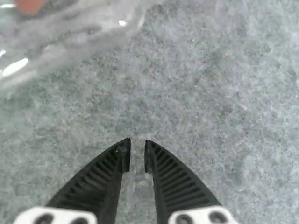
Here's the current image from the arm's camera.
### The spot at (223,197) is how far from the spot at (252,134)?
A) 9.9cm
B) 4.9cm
B)

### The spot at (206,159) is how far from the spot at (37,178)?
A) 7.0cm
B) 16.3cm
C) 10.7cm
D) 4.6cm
C)

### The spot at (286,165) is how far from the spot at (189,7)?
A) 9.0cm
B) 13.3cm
B)

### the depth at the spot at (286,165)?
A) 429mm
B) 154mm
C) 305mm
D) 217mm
B)

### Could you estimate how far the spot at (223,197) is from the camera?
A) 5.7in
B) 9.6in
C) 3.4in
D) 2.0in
A)

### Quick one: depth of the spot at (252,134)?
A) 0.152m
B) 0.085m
A)

